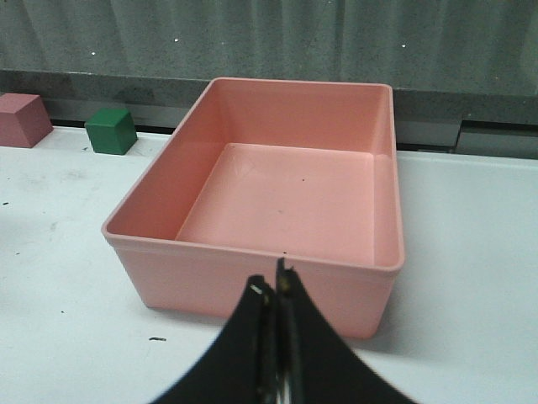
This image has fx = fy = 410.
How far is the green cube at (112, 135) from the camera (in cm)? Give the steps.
True size ~ 7.3 cm
Edge pixels: (104, 108), (119, 154)
Apparent size = sqrt((119 - 104)**2 + (154 - 108)**2) = 48 px
Depth = focal length * true size / apparent size = 410 * 7.3 / 48 = 62.4 cm
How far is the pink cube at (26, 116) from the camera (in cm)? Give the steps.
True size ~ 8.2 cm
Edge pixels: (26, 94), (26, 147)
Apparent size = 147 - 94 = 53 px
Depth = focal length * true size / apparent size = 410 * 8.2 / 53 = 63.4 cm
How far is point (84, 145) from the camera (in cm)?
64.3
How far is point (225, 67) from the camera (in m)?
0.625
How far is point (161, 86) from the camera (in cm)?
60.9
